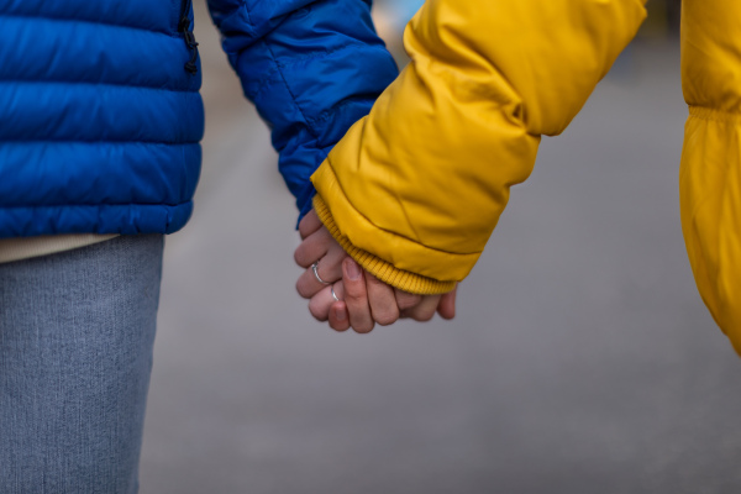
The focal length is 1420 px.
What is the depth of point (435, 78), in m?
0.898
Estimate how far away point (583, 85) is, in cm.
89.1
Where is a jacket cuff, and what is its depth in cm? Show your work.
Position in the image: (380, 264)
Endpoints: (314, 209), (443, 293)
Apparent size = √((443 - 314)² + (293 - 209)²) = 154 px
Real size ≈ 10.5 cm
Depth = focal length · real size / apparent size = 1420 · 10.5 / 154 = 96.8 cm
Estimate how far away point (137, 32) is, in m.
0.892
